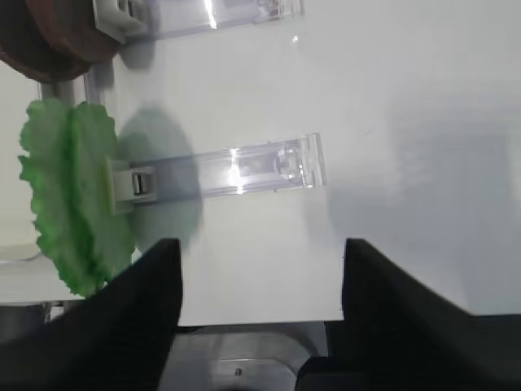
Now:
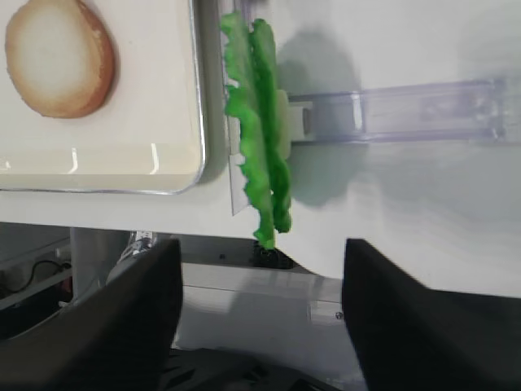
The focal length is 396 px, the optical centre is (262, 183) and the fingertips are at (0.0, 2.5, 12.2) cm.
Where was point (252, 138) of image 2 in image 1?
[43, 198]
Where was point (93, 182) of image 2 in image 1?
out of view
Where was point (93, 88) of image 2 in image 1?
out of view
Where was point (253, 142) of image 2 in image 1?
[44, 200]
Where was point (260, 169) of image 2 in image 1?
[53, 224]
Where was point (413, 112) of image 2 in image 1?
[234, 170]
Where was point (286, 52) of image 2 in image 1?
[130, 126]
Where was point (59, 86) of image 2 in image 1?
out of view
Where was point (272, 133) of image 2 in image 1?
[73, 193]
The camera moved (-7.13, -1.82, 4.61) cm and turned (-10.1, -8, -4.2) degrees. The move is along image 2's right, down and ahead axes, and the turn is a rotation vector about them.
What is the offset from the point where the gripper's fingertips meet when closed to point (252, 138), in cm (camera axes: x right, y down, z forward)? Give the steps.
Same point in image 1: (43, 198)
Lens distortion: small
Corrected for the turn = (43, 198) rotated by (10.1, 8, 4.2) degrees = (110, 116)
Parallax in x = 110 − 252 = -142 px
Pixels from centre = 110 − 262 = -152 px
Depth = (focal length × move right − pixels from centre × move ahead) ÷ parallax = (396 × (-7.13) − (-152) × 4.61) ÷ (-142) = (-2823.48 − (-700.72)) ÷ (-142) = -2122.76 ÷ (-142) = 14.9 cm
Right of the camera = (x − centre x) × depth ÷ focal length = (252 − 262) × 14.9 ÷ 396 = -0.4 cm
Down from the camera = (y − centre y) × depth ÷ focal length = (138 − 183) × 14.9 ÷ 396 = -1.7 cm
From the fingertips = (right, down, depth) − fingertips = (-0.4, -1.7, 14.9) − (0.0, 2.5, 12.2) = (-0.4, -4.2, 2.7) cm
Would closing now pinch that exact spot? no
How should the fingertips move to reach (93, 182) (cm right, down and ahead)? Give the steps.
Same point in image 1: out of view, so can't triangulate
Depth ≈ 32.4 cm
Right of the camera = (x − centre x) × depth ÷ focal length = (93 − 262) × 32.4 ÷ 396 = -13.8 cm
Down from the camera = (y − centre y) × depth ÷ focal length = (182 − 183) × 32.4 ÷ 396 = -0.1 cm
From the fingertips = (right, down, depth) − fingertips = (-13.8, -0.1, 32.4) − (0.0, 2.5, 12.2) = (-13.8, -2.6, 20.2) cm
Would closing now pinch that exact spot? no
